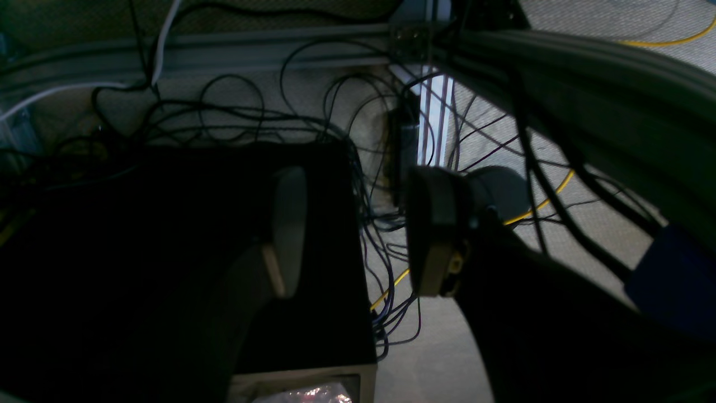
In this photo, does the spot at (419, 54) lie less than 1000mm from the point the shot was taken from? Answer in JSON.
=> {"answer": true}
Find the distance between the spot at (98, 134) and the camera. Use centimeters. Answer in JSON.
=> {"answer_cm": 60.4}
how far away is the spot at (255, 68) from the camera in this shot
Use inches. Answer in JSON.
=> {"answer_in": 20.5}
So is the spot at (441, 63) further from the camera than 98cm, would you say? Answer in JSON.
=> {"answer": false}
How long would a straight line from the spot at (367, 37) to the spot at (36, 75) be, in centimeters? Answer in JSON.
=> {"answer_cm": 54.2}
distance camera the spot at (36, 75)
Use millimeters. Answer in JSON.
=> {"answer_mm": 479}
